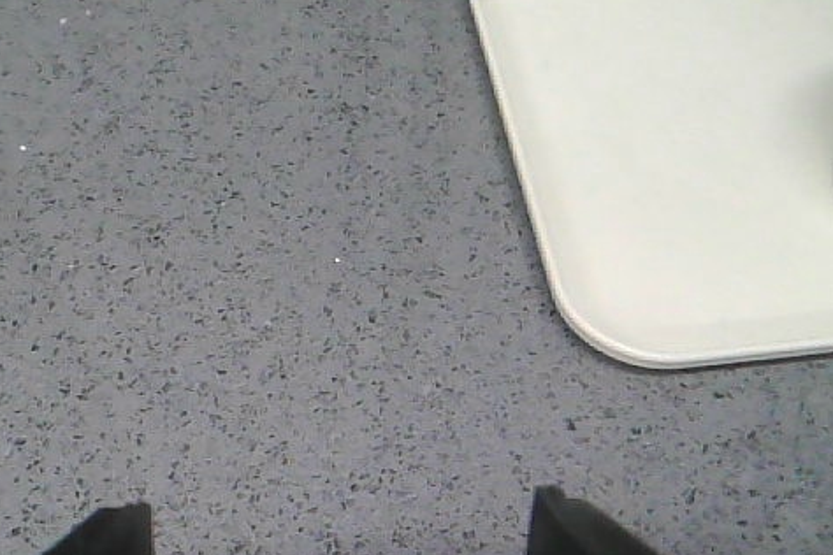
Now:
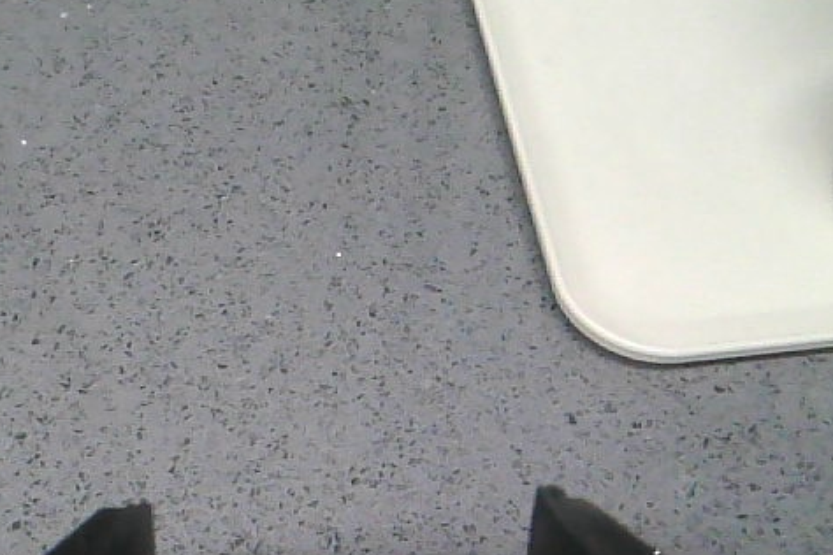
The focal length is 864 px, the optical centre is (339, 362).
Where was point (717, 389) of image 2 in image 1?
[716, 394]
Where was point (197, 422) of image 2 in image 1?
[197, 428]
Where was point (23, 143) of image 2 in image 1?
[22, 148]
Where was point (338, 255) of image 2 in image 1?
[337, 261]
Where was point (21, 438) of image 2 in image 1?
[21, 444]
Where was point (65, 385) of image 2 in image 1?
[65, 391]
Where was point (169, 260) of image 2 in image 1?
[168, 266]
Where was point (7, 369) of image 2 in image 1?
[6, 375]
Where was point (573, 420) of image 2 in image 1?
[573, 426]
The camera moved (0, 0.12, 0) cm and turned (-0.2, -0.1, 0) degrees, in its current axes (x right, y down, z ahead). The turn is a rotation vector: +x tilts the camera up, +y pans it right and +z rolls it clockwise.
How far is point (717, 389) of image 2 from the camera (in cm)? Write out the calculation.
Match in image 1: (716, 394)
Lens distortion: small
With the camera's turn undone = (716, 394) rotated by (0.2, 0.1, 0) degrees = (718, 391)
Shift in y = 391 − 389 = 2 px, too small to triangulate
Depth ≈ 28.4 cm
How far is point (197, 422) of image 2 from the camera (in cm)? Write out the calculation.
Match in image 1: (197, 428)
Lens distortion: small
With the camera's turn undone = (197, 428) rotated by (0.2, 0.1, 0) degrees = (199, 425)
Shift in y = 425 − 422 = 3 px, too small to triangulate
Depth ≈ 27.7 cm
